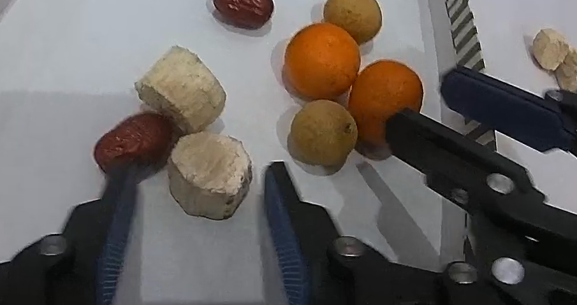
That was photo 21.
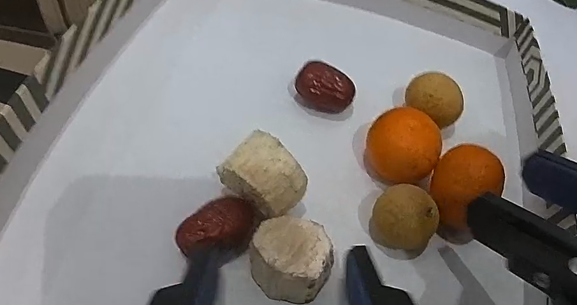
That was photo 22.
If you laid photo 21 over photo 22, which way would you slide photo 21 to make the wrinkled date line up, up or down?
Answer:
Down
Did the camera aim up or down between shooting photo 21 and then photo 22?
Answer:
Up
